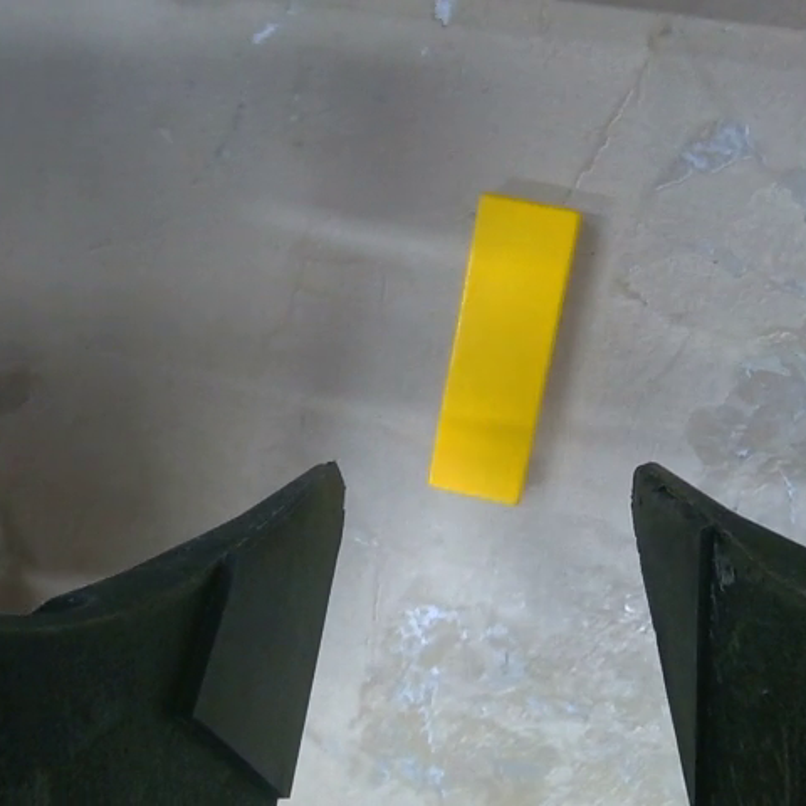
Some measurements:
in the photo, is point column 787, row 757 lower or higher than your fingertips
lower

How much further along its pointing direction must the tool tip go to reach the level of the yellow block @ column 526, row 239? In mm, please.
71 mm

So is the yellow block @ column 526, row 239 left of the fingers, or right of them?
right

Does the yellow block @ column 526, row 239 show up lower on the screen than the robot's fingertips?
no

